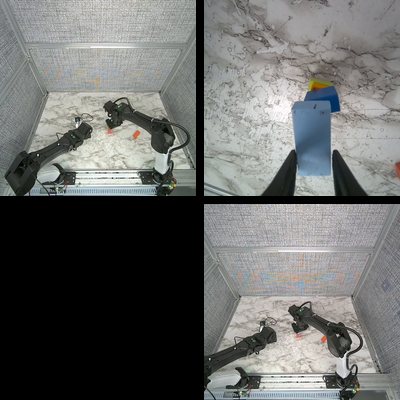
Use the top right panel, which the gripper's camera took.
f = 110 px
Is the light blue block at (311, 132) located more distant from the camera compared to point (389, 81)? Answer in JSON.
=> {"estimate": false}
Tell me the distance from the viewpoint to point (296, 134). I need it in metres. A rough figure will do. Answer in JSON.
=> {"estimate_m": 0.08}
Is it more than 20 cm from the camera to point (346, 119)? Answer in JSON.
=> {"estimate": false}
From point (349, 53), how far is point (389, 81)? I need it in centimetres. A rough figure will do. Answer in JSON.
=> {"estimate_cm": 7}
